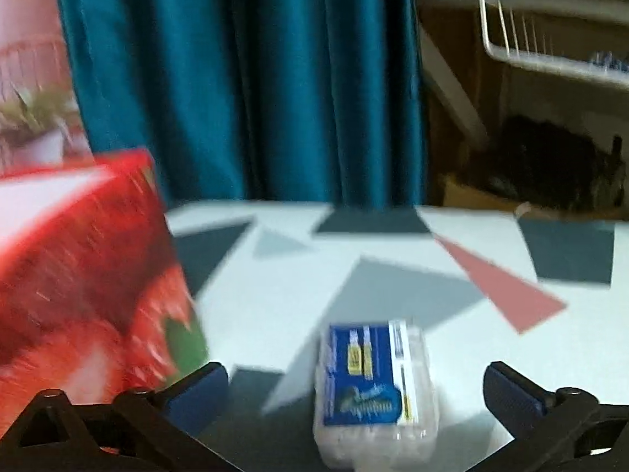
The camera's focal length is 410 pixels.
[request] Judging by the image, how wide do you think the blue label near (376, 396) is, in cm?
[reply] 3.2 centimeters
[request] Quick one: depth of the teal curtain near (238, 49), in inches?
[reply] 15.6 inches
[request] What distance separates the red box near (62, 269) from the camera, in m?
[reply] 0.125 meters
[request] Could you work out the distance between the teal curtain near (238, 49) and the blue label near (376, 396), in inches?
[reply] 15.5 inches
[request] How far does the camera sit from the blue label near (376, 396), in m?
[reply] 0.181 meters
